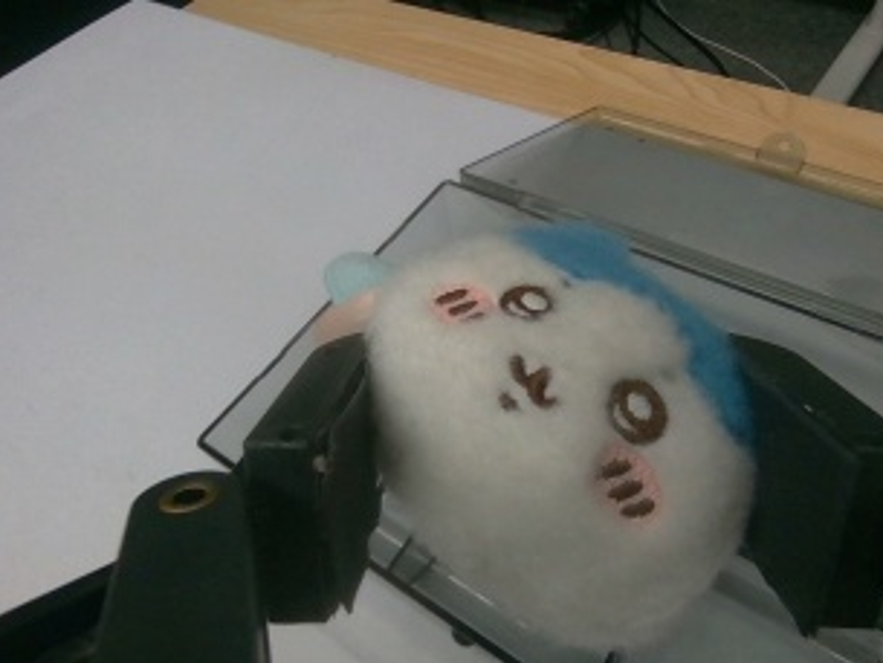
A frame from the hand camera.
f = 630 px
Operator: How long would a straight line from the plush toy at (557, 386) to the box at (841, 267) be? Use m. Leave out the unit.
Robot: 0.212
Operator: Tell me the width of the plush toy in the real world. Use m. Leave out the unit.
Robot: 0.046
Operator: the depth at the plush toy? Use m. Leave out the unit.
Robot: 0.071
